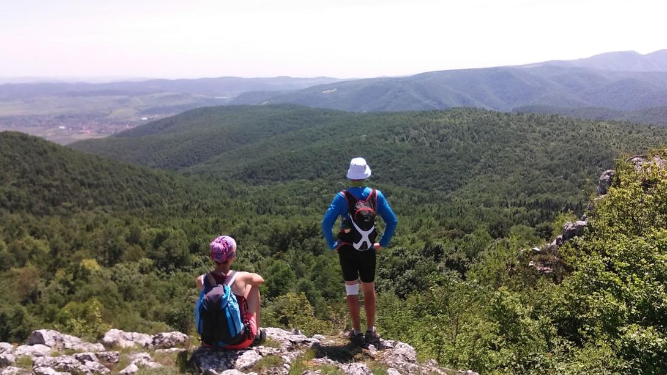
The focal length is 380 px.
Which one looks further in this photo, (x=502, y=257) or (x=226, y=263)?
(x=502, y=257)

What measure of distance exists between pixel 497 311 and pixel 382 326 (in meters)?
5.50

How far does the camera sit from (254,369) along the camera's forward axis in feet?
23.2

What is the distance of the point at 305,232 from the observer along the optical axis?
66.3m

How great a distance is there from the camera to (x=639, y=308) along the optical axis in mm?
8352

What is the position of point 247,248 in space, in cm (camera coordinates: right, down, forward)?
(-1423, 1013, 6281)

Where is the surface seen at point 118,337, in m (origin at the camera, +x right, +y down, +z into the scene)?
(-5.33, 3.73, 9.41)

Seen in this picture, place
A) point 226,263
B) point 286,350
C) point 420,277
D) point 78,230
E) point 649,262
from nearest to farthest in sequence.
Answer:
point 226,263 < point 286,350 < point 649,262 < point 420,277 < point 78,230

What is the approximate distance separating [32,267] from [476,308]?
187 feet

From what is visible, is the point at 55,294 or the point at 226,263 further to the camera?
the point at 55,294

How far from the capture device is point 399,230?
7244 centimetres

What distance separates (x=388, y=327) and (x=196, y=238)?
57.7 metres

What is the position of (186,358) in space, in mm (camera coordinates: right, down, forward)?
(-2892, 3355, 7457)

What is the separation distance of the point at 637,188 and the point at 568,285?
599cm

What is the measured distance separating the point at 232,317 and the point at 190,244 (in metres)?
62.5

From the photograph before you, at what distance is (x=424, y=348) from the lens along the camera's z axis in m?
10.9

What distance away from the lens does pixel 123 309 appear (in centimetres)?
3925

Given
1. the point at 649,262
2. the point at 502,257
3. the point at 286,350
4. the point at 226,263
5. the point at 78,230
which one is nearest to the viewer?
the point at 226,263

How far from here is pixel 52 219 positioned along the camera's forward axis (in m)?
79.6

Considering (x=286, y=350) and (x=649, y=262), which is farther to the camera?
(x=649, y=262)

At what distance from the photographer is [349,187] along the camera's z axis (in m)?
7.64

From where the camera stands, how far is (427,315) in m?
14.2

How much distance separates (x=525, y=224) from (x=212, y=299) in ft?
265
